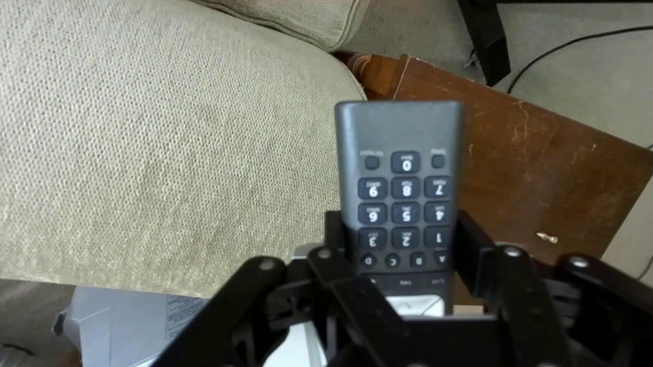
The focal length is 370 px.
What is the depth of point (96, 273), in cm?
32.5
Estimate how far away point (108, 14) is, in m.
0.311
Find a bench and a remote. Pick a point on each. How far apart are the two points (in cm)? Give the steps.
Bench: pixel (541, 168), depth ≈ 64.7 cm
Remote: pixel (401, 196), depth ≈ 14.5 cm
Difference in the image plane ≈ 33.9 cm
Depth difference = 64.7 − 14.5 = 50.2 cm
Total distance = √(difference in the image plane² + depth difference²) = √(33.9² + 50.2²) = 60.6 cm
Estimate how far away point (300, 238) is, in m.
0.372
